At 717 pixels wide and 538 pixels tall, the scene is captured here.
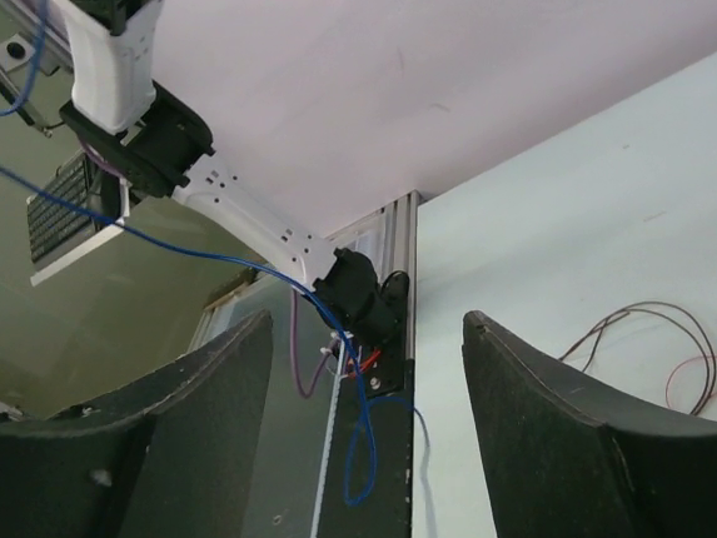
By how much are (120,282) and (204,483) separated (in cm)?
150.6

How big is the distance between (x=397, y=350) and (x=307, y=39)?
0.472m

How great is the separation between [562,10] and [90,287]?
4.455ft

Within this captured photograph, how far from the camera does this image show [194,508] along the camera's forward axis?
8.5 cm

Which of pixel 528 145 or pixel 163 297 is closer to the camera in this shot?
pixel 528 145

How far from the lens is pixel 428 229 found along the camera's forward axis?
79.4 centimetres

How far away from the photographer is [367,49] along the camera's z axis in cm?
71.8

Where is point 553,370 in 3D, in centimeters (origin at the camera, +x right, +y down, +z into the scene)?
(3.7, 1.9, 9.2)

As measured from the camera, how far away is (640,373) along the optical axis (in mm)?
433

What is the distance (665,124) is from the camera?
1.984 ft

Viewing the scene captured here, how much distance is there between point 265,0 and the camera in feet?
2.259

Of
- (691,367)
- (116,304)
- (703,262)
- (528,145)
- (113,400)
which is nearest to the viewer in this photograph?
(113,400)

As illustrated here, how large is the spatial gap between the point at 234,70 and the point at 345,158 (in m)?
0.228

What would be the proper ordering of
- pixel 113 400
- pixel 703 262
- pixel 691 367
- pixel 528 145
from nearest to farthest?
pixel 113 400 < pixel 691 367 < pixel 703 262 < pixel 528 145

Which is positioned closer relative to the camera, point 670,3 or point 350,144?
point 670,3

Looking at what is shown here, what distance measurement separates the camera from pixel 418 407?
1.879 feet

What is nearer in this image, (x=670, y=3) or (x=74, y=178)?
(x=670, y=3)

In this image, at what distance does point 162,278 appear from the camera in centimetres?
147.8

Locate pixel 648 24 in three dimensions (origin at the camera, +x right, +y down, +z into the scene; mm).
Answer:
(395, -333, 642)

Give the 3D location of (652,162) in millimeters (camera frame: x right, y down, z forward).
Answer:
(358, -130, 579)

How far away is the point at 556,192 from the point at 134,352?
1.363m

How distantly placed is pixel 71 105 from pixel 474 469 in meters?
0.525

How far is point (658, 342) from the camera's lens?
0.439 meters
